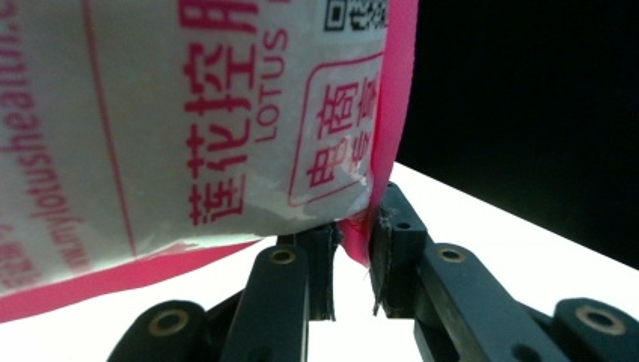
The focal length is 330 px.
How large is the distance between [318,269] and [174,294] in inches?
5.29

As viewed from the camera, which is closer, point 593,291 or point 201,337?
point 201,337

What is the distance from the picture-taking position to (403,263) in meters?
0.076

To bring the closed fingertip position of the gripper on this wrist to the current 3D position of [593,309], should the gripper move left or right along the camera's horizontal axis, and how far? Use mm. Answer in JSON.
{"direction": "right", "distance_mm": 38}

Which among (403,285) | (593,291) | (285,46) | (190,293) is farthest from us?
(593,291)

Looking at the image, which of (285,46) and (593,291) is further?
(593,291)

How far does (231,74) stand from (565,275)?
26.7 cm

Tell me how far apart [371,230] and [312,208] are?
20 mm

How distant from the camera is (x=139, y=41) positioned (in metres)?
0.044

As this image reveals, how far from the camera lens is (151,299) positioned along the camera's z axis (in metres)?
0.177

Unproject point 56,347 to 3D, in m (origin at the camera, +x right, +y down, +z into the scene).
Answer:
(-0.123, 0.078, 0.152)

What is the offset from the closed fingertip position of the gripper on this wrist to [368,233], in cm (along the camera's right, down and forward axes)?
(0.4, 0.7, -2.4)

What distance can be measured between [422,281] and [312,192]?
0.031 meters

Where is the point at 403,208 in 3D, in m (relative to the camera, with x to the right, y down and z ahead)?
(0.022, 0.007, 0.085)

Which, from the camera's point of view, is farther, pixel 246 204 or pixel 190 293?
pixel 190 293

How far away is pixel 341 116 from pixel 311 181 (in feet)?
0.051

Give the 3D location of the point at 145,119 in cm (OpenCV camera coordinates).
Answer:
(-2.7, -0.9, 5.0)

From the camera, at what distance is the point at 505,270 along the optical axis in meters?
0.224

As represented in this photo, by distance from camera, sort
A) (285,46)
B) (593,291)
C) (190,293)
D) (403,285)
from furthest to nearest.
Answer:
(593,291), (190,293), (403,285), (285,46)

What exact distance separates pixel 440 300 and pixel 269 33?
56 millimetres

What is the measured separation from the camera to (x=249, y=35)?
0.159ft

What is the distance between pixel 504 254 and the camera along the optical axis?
0.786 ft

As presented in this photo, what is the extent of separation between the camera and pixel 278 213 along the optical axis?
0.241 feet

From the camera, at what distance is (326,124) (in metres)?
0.065

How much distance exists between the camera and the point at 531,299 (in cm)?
20.4

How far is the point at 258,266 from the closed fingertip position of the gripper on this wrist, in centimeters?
5.2

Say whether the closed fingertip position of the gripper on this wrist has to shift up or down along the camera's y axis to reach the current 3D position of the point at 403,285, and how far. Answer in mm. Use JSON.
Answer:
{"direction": "down", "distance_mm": 18}
